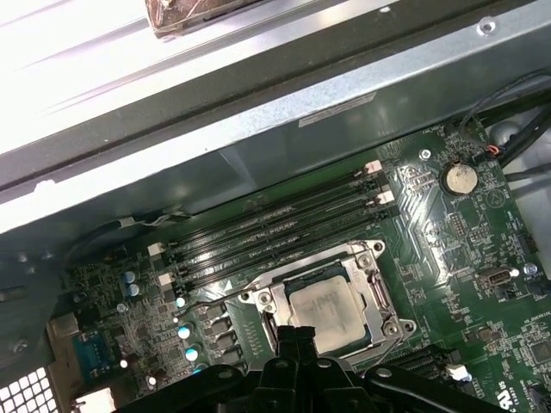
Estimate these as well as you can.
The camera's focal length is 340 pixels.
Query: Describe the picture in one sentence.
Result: A black gripper is over a green computer motherboard with a silvery processor in its socket, memory slots beside it and a metal case around it.
Query: How far does the camera sit from point (269, 152)?
Result: 0.151 m
Query: What is the distance between the camera and the cpu cover at pixel (372, 297)?
Result: 0.217 m
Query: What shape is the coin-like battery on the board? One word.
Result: Round
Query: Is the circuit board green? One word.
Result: Yes
Query: Please tell me the depth of point (288, 70) as seen from the camera.
Result: 0.082 m
Query: For this image, determine the depth of point (386, 198).
Result: 0.211 m
